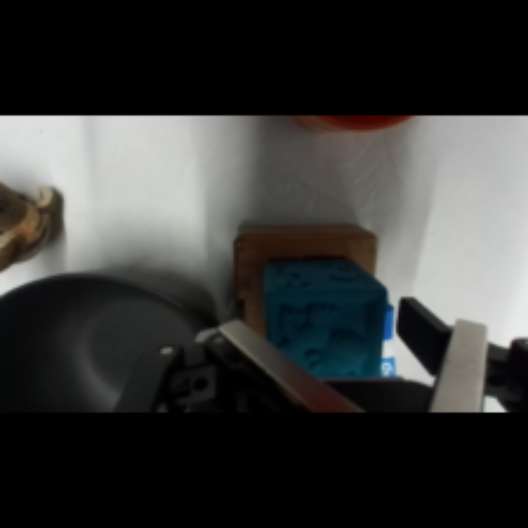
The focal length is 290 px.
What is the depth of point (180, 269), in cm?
21.5
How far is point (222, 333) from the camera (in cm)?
10.7
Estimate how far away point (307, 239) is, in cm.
17.3
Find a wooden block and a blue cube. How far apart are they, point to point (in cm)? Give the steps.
Wooden block: pixel (255, 248), depth ≈ 17.3 cm
Blue cube: pixel (326, 317), depth ≈ 13.5 cm
Gap in the image plane ≈ 4.9 cm
Depth gap = 17.3 − 13.5 = 3.8 cm
Straight-line distance = √(gap in the image plane² + depth gap²) = √(4.9² + 3.8²) = 6.2 cm
